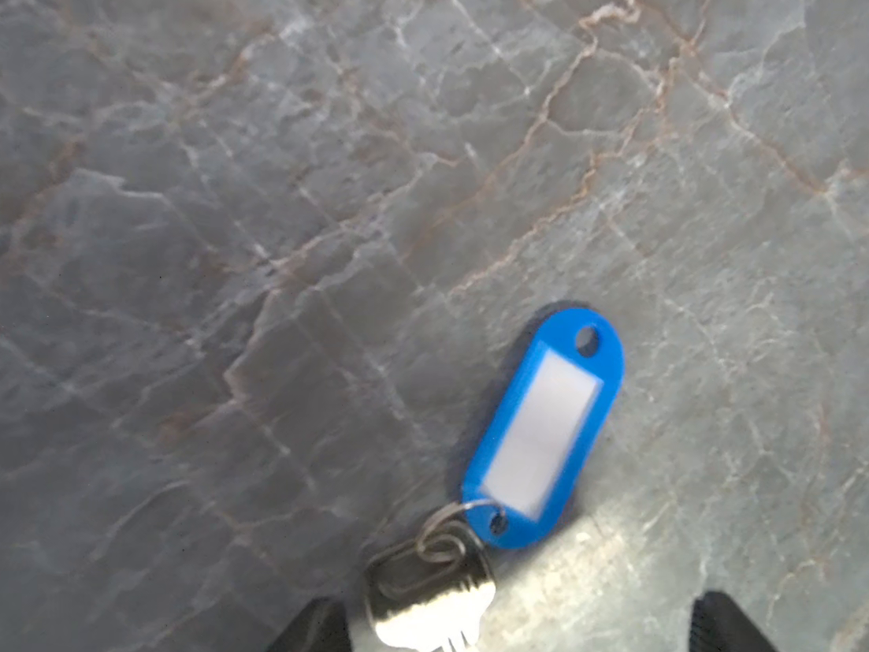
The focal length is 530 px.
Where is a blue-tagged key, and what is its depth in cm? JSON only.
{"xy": [566, 385], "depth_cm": 10.9}
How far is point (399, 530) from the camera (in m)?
0.105
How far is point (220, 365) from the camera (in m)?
0.093
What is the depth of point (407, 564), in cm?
10.5
